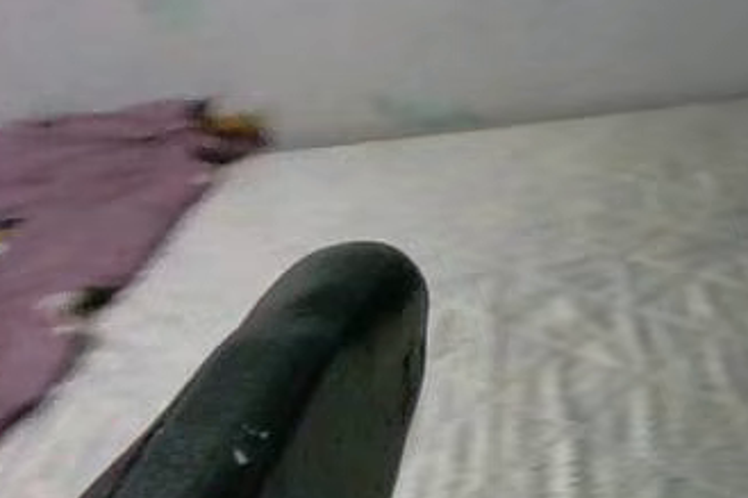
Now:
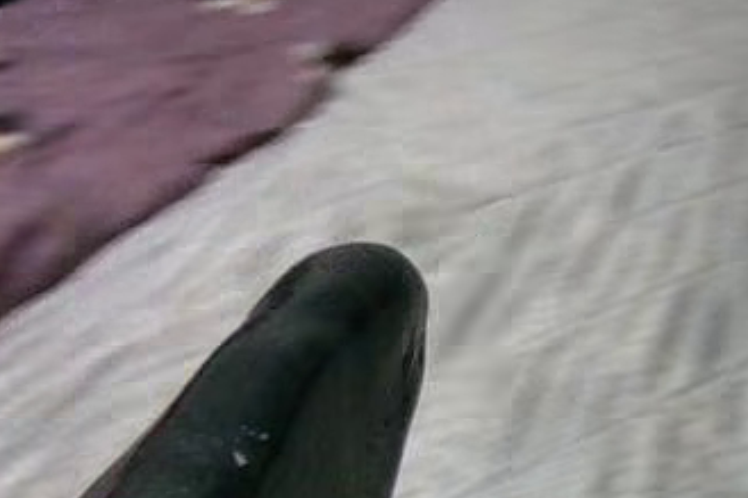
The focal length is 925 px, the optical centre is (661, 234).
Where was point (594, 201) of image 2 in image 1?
hidden
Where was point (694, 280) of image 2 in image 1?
[485, 495]
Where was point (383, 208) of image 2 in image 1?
hidden
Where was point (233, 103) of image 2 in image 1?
out of view
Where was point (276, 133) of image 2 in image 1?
[34, 403]
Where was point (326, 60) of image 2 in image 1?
[79, 308]
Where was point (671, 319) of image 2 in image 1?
out of view
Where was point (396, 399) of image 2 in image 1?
on the gripper
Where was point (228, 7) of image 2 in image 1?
out of view
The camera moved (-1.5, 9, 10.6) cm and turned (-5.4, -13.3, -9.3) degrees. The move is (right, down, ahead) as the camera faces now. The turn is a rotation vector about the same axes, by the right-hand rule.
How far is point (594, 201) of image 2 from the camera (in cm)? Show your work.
Same point in image 1: hidden, so can't triangulate
Estimated depth ≈ 73.5 cm
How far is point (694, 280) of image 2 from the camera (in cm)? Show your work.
Same point in image 1: (485, 495)
Lens distortion: small
With the camera's turn undone = (485, 495) rotated by (5.4, 13.3, 9.3) degrees = (671, 385)
Disparity in y = 385 − 280 = 105 px
Pixels from centre = 385 − 234 = 151 px
Depth = (focal length × move down − pixels from centre × move ahead) / disparity = (925 × 9 − 151 × 10.6) / 105 = (8325 − 1600.6) / 105 = 6724.4 / 105 = 64.0 cm
